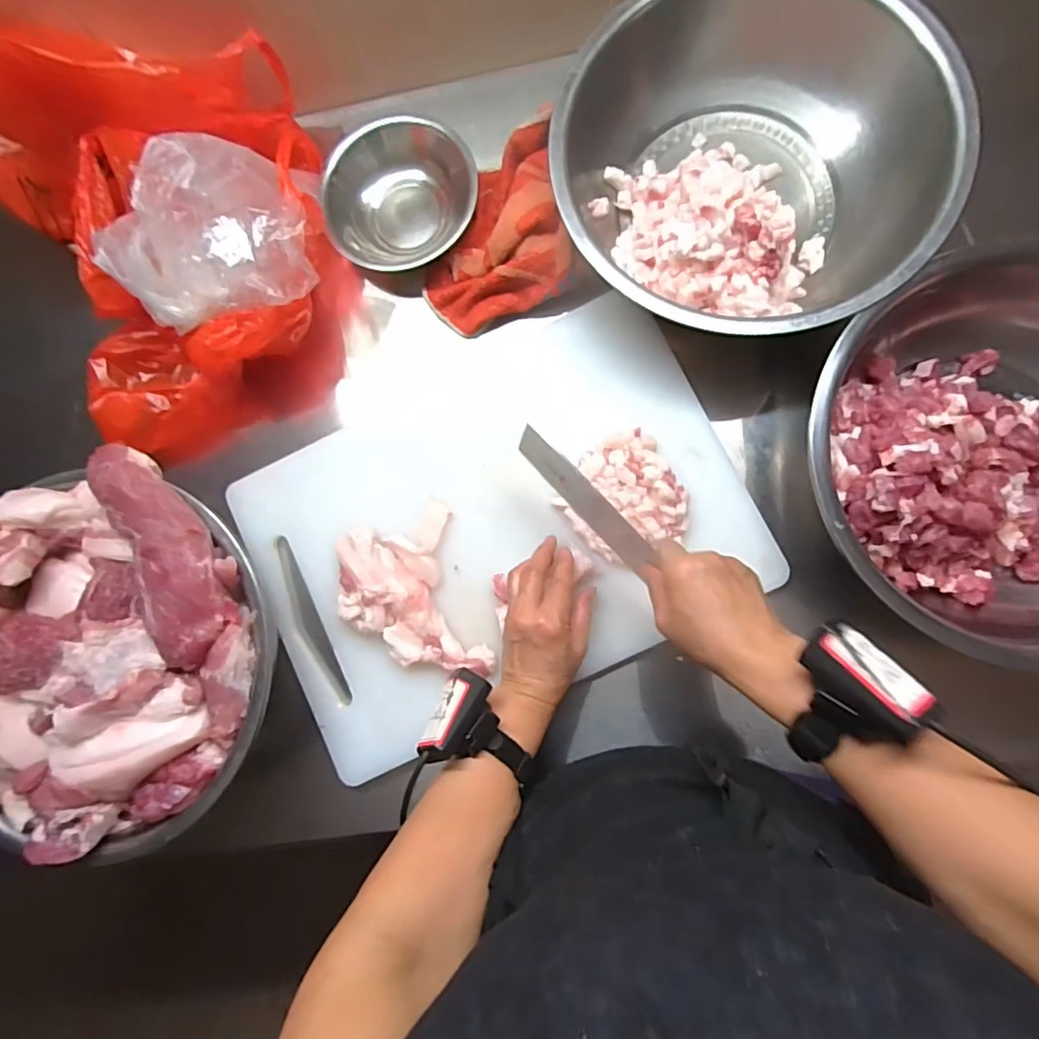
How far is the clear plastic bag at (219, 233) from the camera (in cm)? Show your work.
Edges: (92, 237), (304, 237)
Actual size ≈ 19.0 cm
Apparent size = 304 - 92 = 212 px
Focal length ≈ 550 px
Distance from the camera = focal length * actual size / apparent size = 550 * 19.0 / 212 = 49.3 cm
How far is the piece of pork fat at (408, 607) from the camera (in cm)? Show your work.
Edges: (432, 503), (486, 676)
Actual size ≈ 17.7 cm
Apparent size = sqrt((486 - 432)^2 + (676 - 503)^2) = 181 px
Distance from the camera = focal length * actual size / apparent size = 550 * 17.7 / 181 = 53.8 cm
